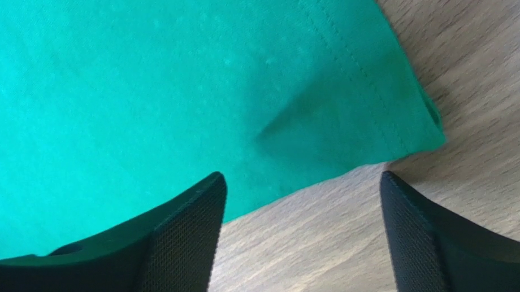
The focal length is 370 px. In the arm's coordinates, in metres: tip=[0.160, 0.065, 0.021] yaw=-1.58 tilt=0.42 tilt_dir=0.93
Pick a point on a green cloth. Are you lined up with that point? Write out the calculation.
Green cloth: pixel (177, 53)
Where the gripper would land: (313, 162)
Gap right in the picture: about -0.058 m
Gap up in the picture: about 0.043 m
Picture right, in the arm's axes = (cos(yaw), sin(yaw)) = (cos(-1.58), sin(-1.58)) = (-0.009, -1.000)
Picture up, in the arm's axes = (-sin(yaw), cos(yaw)) = (1.000, -0.009)
Move = gap right * picture right + gap up * picture up = -0.058 * (-0.009, -1.000) + 0.043 * (1.000, -0.009) = (0.044, 0.058) m
Target = tip + move = (0.160, 0.065) + (0.044, 0.058) = (0.204, 0.123) m
Length of the move = sqrt(0.044^2 + 0.058^2) = 0.073 m
Lined up (within 0.02 m)? 0.073 >= 0.02, so no
